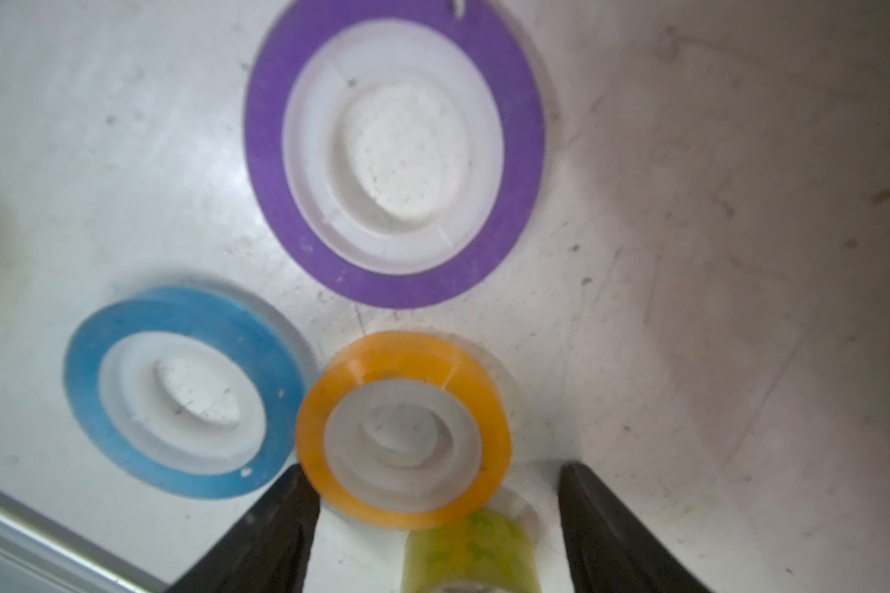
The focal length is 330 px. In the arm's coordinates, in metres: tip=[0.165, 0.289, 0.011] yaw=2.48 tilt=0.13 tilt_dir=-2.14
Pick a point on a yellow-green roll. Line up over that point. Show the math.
Yellow-green roll: at (468, 551)
Spot straight below the gripper: (448, 485)
Gap right in the image ≈ 0.006 m
Gap up in the image ≈ -0.011 m
Image right, in the arm's axes = (cos(yaw), sin(yaw)) = (cos(2.48), sin(2.48)) = (-0.789, 0.614)
Image up, in the arm's axes = (-sin(yaw), cos(yaw)) = (-0.614, -0.789)
Move = gap right × image right + gap up × image up = 0.006 × (-0.789, 0.614) + (-0.011) × (-0.614, -0.789) = (0.002, 0.012) m
Target = tip + move = (0.165, 0.289) + (0.002, 0.012) = (0.167, 0.301) m
Distance to move = √(0.002² + 0.012²) = 0.012 m
Already lined up (within 0.02 m)? 0.012 < 0.02, so yes
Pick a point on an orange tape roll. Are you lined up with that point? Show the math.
Orange tape roll: at (402, 430)
Spot straight below the gripper: (448, 485)
Gap right in the image ≈ -0.013 m
Gap up in the image ≈ 0.014 m
Image right, in the arm's axes = (cos(yaw), sin(yaw)) = (cos(2.48), sin(2.48)) = (-0.789, 0.614)
Image up, in the arm's axes = (-sin(yaw), cos(yaw)) = (-0.614, -0.789)
Move = gap right × image right + gap up × image up = -0.013 × (-0.789, 0.614) + 0.014 × (-0.614, -0.789) = (0.002, -0.019) m
Target = tip + move = (0.165, 0.289) + (0.002, -0.019) = (0.167, 0.270) m
Distance to move = √(0.002² + (-0.019)²) = 0.019 m
Lined up (within 0.02 m)? 0.019 < 0.02, so yes
